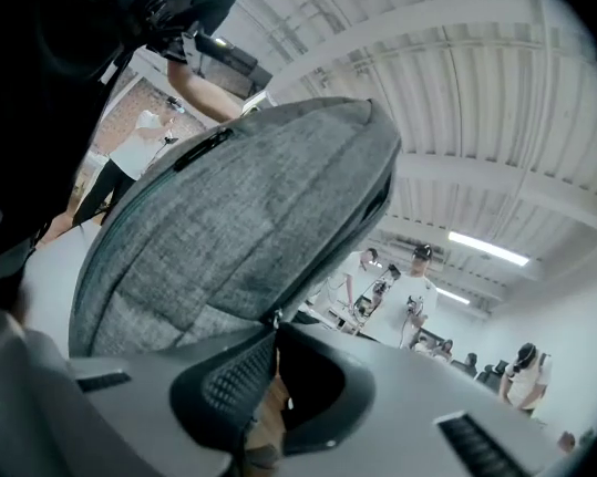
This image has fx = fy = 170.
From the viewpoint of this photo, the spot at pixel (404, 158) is 190.3 cm away.
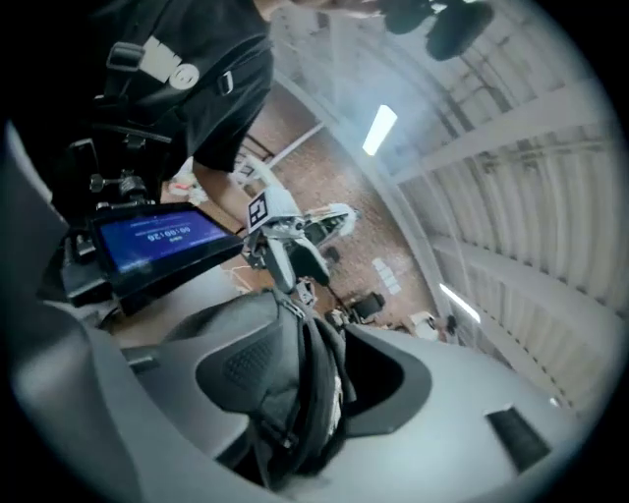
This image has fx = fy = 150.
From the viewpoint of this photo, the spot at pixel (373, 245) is 335.6 cm away.
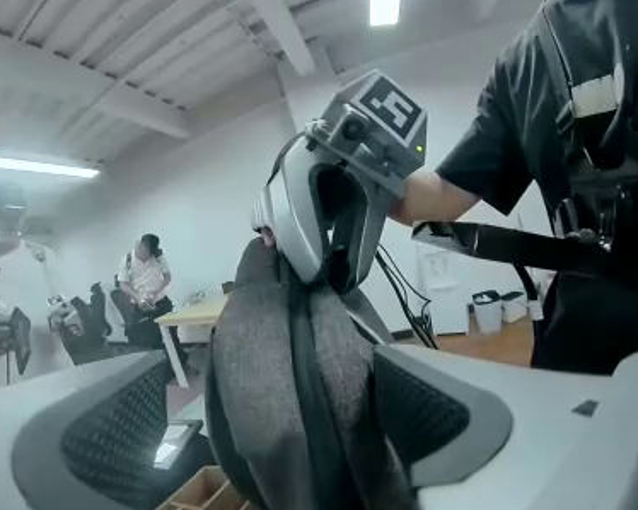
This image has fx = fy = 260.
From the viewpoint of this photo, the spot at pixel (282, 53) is 207.8 cm away.
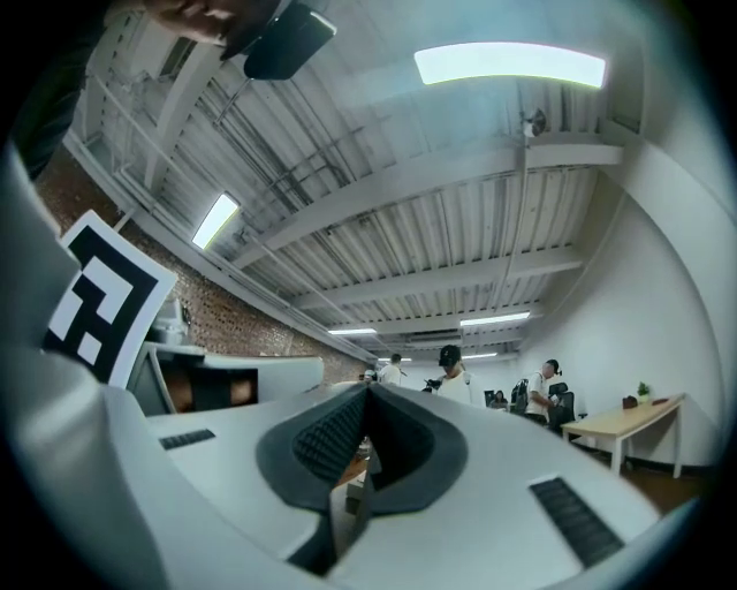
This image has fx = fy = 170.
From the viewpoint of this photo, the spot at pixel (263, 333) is 326.1 cm away.
